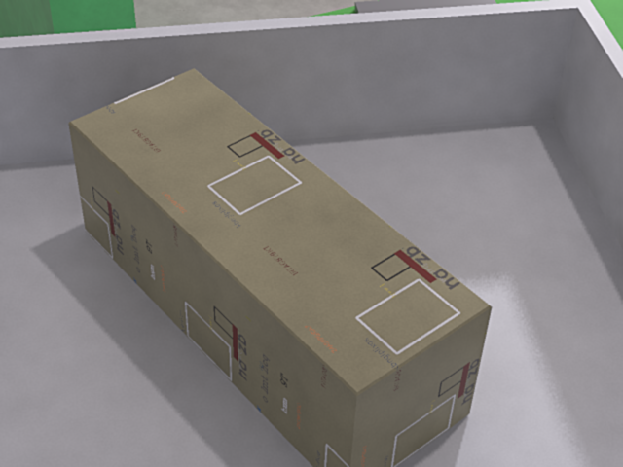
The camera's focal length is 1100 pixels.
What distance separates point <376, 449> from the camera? 0.421 meters
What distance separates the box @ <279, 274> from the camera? 0.425 meters
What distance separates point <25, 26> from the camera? 1.798 meters
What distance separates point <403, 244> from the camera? 0.440 meters
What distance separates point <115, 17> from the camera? 1.588 meters
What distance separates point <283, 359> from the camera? 0.420 meters
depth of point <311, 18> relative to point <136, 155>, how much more 0.076 meters
